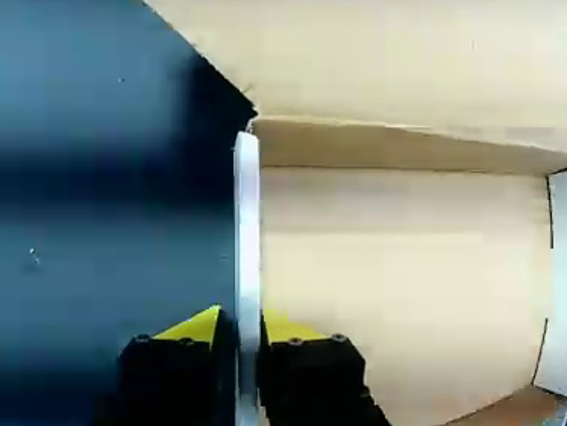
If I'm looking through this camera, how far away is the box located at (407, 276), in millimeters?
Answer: 122
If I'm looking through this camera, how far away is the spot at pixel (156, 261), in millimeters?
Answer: 113
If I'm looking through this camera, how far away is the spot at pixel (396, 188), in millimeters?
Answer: 124
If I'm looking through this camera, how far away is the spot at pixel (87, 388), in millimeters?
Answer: 105
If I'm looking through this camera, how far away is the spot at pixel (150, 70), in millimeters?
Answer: 115
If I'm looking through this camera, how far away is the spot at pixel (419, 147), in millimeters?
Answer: 109
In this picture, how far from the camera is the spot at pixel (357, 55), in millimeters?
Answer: 127
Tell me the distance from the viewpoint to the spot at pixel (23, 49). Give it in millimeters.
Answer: 104
